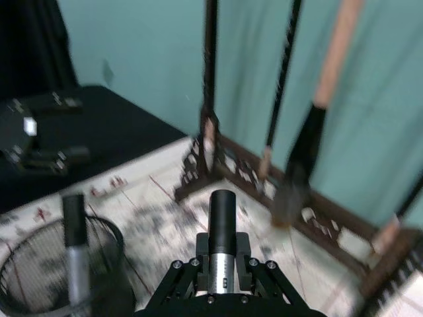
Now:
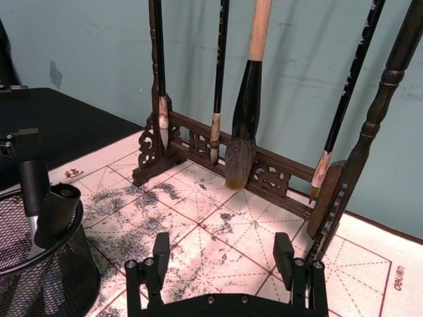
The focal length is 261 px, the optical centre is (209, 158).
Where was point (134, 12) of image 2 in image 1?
[187, 21]
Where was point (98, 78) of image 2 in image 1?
[147, 82]
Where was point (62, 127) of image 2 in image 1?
[110, 130]
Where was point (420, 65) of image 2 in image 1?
out of view
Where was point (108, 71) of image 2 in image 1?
[157, 76]
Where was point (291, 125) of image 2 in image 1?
[348, 157]
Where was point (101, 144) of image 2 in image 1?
[145, 152]
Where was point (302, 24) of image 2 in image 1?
[377, 49]
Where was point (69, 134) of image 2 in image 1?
[116, 138]
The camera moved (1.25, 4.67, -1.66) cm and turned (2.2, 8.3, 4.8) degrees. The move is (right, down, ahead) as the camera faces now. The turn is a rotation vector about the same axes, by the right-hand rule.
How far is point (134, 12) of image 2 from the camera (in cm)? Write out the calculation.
Same point in image 1: (187, 21)
Lens distortion: small
Corrected for the turn = (187, 21) rotated by (-2.2, -8.3, -4.8) degrees = (138, 34)
Parallax in y = 34 - 12 = 22 px
Pixels from centre = 34 - 158 = -124 px
Depth = (focal length * move down - pixels from centre * move ahead) / parallax = (261 * 4.67 - (-124) * (-1.66)) / 22 = (1218.87 - 205.84) / 22 = 1013.03 / 22 = 46.0 cm
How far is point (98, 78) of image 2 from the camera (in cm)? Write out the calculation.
Same point in image 1: (147, 82)
Lens distortion: small
Corrected for the turn = (147, 82) rotated by (-2.2, -8.3, -4.8) degrees = (100, 97)
Parallax in y = 97 - 78 = 19 px
Pixels from centre = 97 - 158 = -61 px
Depth = (focal length * move down - pixels from centre * move ahead) / parallax = (261 * 4.67 - (-61) * (-1.66)) / 19 = (1218.87 - 101.26) / 19 = 1117.61 / 19 = 58.8 cm
